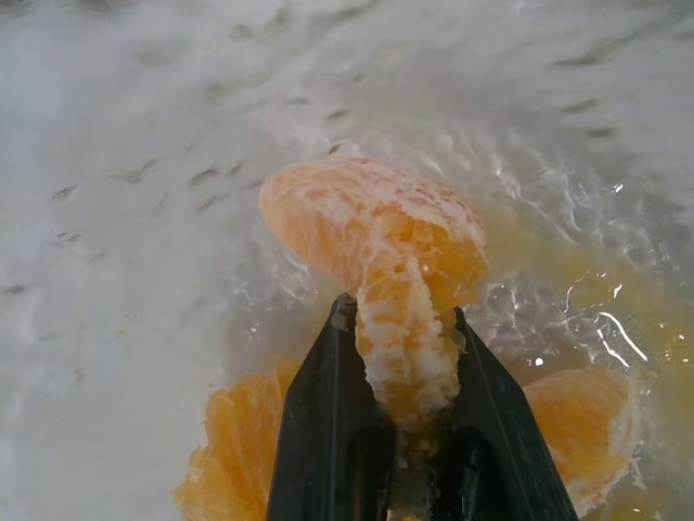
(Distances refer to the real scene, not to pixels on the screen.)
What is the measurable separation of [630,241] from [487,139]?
4.7cm

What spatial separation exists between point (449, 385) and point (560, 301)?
6.1 centimetres

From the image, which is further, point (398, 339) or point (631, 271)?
point (631, 271)

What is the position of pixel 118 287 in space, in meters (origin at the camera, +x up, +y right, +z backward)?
(-0.007, -0.061, -0.114)

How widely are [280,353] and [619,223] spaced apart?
0.316 ft

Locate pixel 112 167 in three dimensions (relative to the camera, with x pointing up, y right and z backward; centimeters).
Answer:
(2.3, -5.8, -10.5)

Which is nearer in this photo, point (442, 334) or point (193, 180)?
point (442, 334)

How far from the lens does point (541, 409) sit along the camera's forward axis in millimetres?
84

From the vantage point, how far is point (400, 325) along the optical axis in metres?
0.062

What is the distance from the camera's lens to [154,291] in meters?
0.116

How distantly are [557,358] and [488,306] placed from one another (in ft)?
0.070

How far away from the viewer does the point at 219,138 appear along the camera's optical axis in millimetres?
109

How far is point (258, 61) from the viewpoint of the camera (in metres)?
0.100

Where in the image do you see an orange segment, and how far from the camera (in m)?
(401, 244), 0.067 m

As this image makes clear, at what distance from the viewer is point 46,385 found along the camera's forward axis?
4.34 inches

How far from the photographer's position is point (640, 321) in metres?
0.108

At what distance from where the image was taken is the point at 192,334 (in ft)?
0.389
